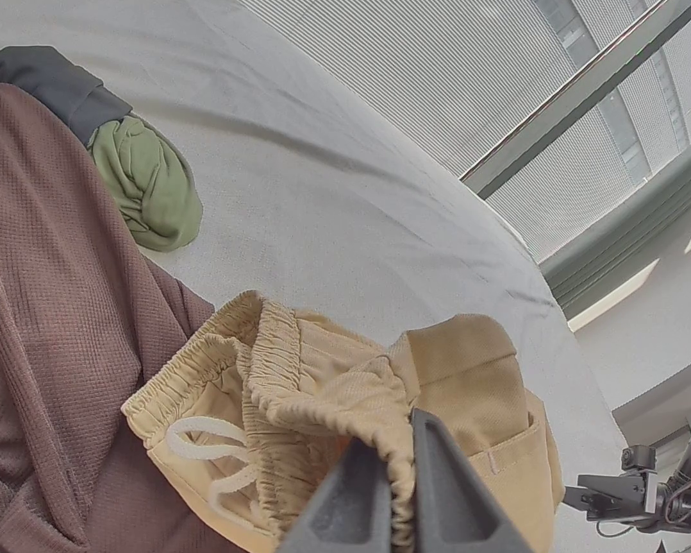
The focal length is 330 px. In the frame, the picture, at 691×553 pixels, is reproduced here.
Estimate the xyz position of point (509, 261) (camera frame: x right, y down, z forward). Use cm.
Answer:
(56.8, -4.5, 106.6)

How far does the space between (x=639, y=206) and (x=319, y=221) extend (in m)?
1.866

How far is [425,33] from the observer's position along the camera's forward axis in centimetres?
100.0

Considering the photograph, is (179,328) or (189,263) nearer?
(179,328)

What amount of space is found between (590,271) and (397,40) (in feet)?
5.506

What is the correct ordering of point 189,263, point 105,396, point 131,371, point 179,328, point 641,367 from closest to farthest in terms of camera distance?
point 105,396
point 131,371
point 179,328
point 189,263
point 641,367

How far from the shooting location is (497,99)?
3.918 ft

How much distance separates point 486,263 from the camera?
83.8 cm

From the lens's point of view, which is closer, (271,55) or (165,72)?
(165,72)

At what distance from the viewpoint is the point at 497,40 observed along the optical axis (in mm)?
1005

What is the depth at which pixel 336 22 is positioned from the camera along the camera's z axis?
3.168 ft

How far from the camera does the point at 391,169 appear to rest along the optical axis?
2.524 ft

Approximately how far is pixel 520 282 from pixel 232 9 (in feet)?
3.922

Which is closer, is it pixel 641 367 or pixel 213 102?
pixel 213 102

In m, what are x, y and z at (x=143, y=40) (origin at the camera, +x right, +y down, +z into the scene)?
(-0.317, -0.339, 0.390)

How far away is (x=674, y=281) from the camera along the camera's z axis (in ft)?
4.564

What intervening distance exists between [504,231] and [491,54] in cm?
75.6

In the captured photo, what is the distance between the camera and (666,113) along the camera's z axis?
3.482ft

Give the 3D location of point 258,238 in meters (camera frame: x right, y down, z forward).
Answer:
(-0.094, -0.040, 0.354)

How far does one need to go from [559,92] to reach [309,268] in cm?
147.4

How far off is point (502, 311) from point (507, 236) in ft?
2.427

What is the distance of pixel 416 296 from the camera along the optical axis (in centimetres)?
50.0

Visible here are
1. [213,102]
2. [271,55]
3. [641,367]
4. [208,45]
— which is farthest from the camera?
[641,367]
